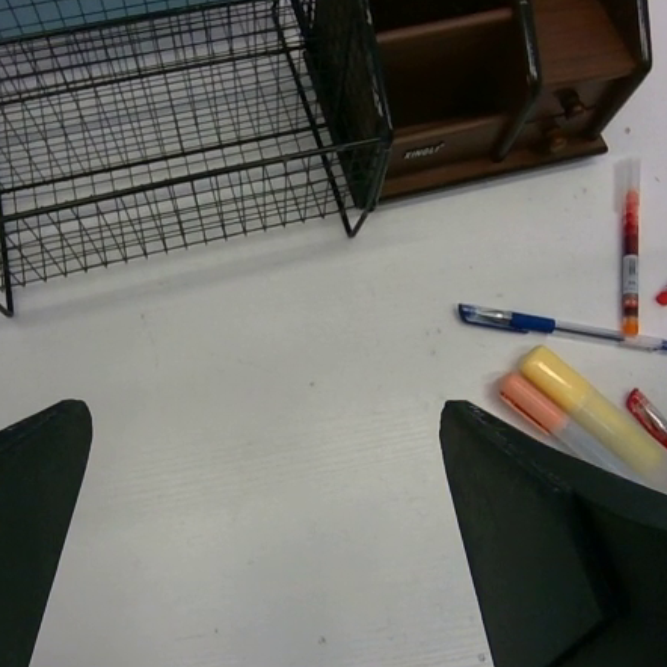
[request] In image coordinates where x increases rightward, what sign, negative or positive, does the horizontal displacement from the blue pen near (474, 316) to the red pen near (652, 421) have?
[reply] positive
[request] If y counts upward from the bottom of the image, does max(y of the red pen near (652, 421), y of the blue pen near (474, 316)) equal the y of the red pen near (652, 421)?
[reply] no
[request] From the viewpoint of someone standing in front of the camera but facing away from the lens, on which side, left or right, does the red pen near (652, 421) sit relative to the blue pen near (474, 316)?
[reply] right
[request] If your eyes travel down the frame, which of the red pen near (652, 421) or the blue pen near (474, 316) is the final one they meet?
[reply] the red pen
